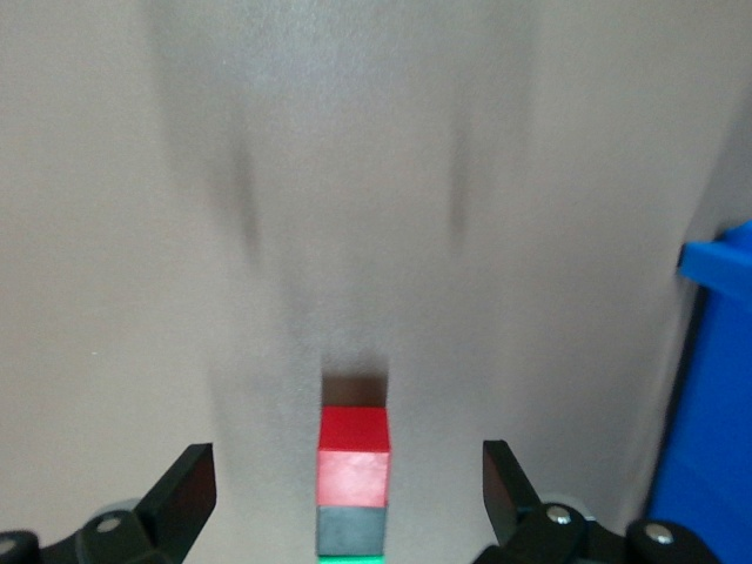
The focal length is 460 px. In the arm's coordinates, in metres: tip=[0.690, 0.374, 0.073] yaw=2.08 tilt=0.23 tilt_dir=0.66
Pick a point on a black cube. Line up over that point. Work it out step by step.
Black cube: pixel (353, 530)
Going straight down, the gripper lands at: (350, 350)
Error right in the picture ≈ -0.001 m
Error up in the picture ≈ -0.078 m
Picture right, in the arm's axes = (cos(yaw), sin(yaw)) = (cos(2.08), sin(2.08)) = (-0.487, 0.873)
Picture up, in the arm's axes = (-sin(yaw), cos(yaw)) = (-0.873, -0.487)
Move = error right × picture right + error up × picture up = -0.001 × (-0.487, 0.873) + (-0.078) × (-0.873, -0.487) = (0.069, 0.037) m
Goal = tip + move = (0.690, 0.374) + (0.069, 0.037) = (0.759, 0.411) m
Length of the move = √(0.069² + 0.037²) = 0.078 m
Lined up before moving (within 0.02 m)? 0.078 ≥ 0.02, so no
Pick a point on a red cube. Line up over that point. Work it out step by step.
Red cube: pixel (355, 457)
Going straight down, the gripper lands at: (350, 350)
Error right in the picture ≈ 0.001 m
Error up in the picture ≈ -0.035 m
Picture right, in the arm's axes = (cos(yaw), sin(yaw)) = (cos(2.08), sin(2.08)) = (-0.487, 0.873)
Picture up, in the arm's axes = (-sin(yaw), cos(yaw)) = (-0.873, -0.487)
Move = error right × picture right + error up × picture up = 0.001 × (-0.487, 0.873) + (-0.035) × (-0.873, -0.487) = (0.030, 0.018) m
Goal = tip + move = (0.690, 0.374) + (0.030, 0.018) = (0.720, 0.392) m
Length of the move = √(0.030² + 0.018²) = 0.035 m
Lined up before moving (within 0.02 m)? 0.035 ≥ 0.02, so no
